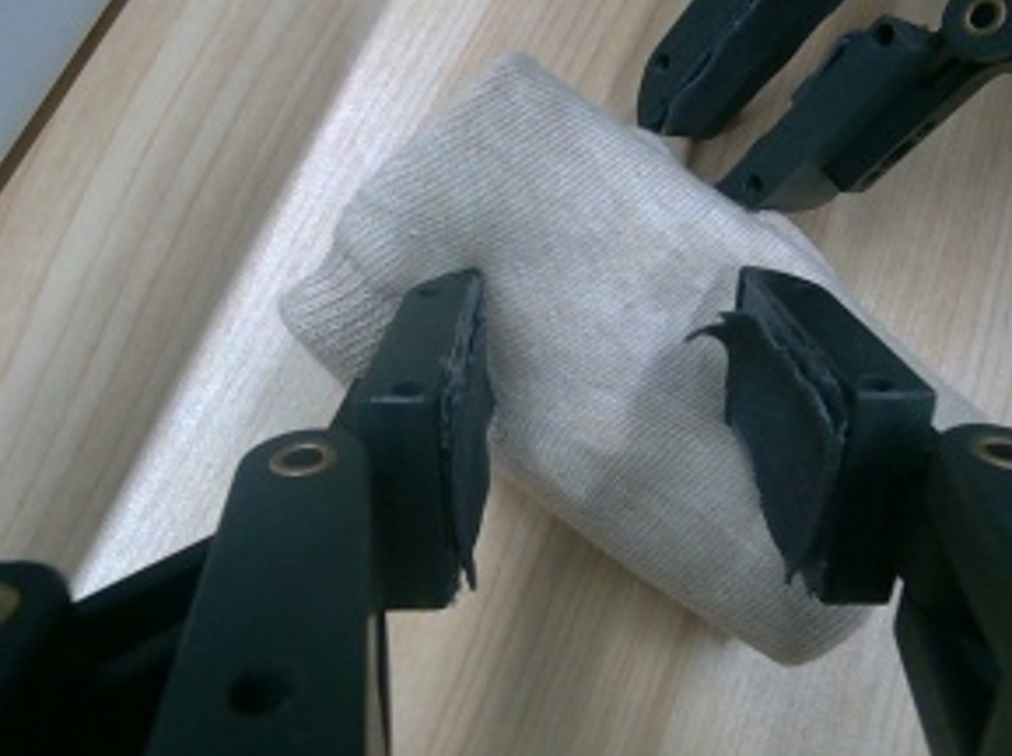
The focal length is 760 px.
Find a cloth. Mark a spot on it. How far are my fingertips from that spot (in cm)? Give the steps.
Where the fingertips would meet: pixel (590, 313), depth ~ 10.8 cm
Cloth: pixel (527, 194), depth ~ 10.0 cm
Forward = object depth - fingertip depth = 10.0 - 10.8 = -0.8 cm
Right of the fingertips ~ -0.9 cm
Down from the fingertips ~ -1.5 cm
Distance = sqrt(forward**2 + right**2 + down**2) = sqrt((-0.8)**2 + (-0.9)**2 + (-1.5)**2) = 1.9 cm
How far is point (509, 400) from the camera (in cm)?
10.1
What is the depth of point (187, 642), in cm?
5.3
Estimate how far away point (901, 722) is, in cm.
12.0
